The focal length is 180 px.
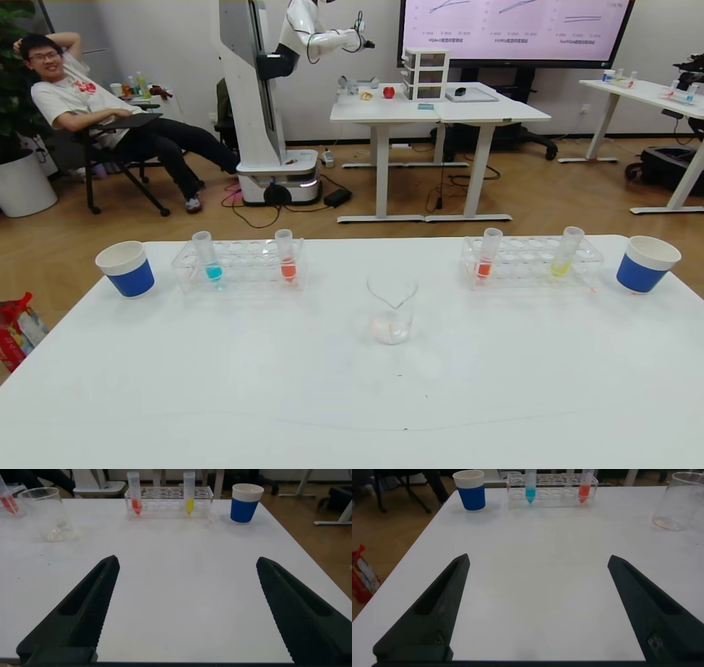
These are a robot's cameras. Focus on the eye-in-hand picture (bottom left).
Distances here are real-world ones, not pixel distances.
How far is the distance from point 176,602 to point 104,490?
7.137ft

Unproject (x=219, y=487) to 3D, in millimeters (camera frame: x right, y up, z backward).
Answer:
(438, 801, -1723)

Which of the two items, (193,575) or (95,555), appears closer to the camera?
(193,575)

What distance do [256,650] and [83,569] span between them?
339mm

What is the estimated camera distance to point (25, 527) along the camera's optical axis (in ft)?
1.624

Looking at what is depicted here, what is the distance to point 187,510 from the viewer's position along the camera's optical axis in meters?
0.514

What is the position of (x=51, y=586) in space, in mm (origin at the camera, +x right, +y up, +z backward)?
(-228, -30, -327)

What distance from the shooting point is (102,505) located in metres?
0.614

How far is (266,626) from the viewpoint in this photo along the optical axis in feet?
0.870

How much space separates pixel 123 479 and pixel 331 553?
3276 millimetres

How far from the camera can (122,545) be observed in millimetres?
427

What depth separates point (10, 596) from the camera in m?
0.309

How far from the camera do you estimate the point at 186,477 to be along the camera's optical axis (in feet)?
1.462

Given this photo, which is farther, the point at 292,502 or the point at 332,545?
the point at 292,502

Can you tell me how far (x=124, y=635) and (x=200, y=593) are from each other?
0.140 m

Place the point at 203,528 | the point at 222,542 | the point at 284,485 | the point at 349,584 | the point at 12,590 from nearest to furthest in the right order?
the point at 12,590 < the point at 222,542 < the point at 203,528 < the point at 349,584 < the point at 284,485

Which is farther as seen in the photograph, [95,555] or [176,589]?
[95,555]

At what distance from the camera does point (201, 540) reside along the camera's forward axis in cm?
44.0

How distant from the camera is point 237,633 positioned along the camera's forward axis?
0.258m

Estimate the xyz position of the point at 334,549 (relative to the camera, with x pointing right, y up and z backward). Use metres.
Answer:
(1.501, 0.192, -1.660)

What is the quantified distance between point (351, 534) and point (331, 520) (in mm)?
326

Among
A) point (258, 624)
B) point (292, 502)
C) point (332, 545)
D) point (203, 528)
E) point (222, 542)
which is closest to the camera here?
point (258, 624)

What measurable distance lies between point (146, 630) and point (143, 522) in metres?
0.347
